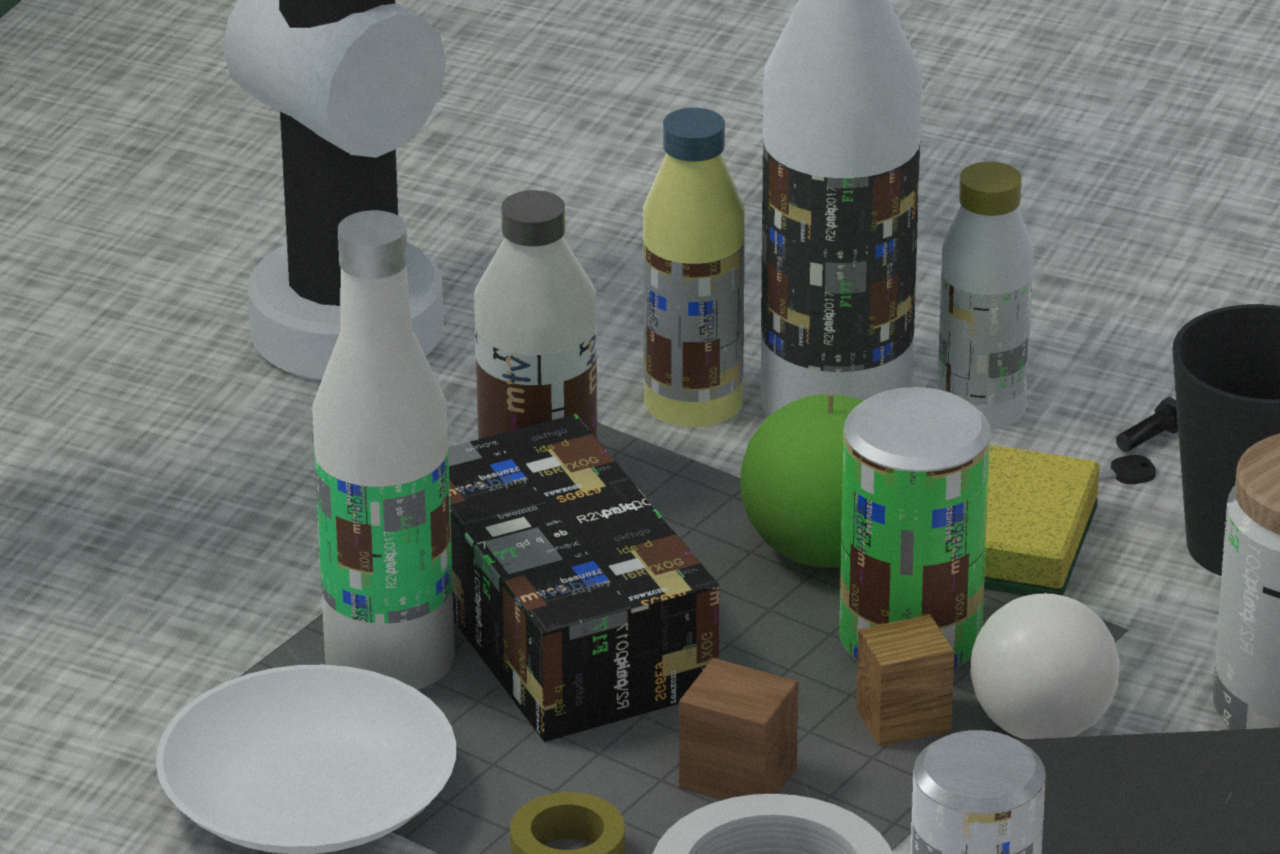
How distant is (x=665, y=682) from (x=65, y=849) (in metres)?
0.283

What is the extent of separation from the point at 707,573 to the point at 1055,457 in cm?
22.7

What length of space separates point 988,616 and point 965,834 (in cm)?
33.7

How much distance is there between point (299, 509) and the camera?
91.57 inches

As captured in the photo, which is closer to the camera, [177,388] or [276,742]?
[276,742]

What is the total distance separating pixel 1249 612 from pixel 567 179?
59.8 cm

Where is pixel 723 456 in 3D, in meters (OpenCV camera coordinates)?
(0.041, 0.015, 2.363)

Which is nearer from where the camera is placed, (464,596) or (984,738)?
(984,738)

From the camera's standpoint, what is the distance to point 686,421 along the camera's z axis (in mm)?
2383

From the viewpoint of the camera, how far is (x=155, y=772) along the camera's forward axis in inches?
84.70

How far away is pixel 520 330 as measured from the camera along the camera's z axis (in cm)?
225.6

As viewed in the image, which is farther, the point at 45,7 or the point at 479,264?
the point at 45,7

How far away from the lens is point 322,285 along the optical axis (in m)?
2.410

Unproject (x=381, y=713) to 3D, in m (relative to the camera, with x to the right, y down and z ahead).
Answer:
(-0.116, 0.129, 2.162)

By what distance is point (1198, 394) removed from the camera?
2.218 metres

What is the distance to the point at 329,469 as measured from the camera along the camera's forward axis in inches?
84.33

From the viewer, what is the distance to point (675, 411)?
2.382 meters
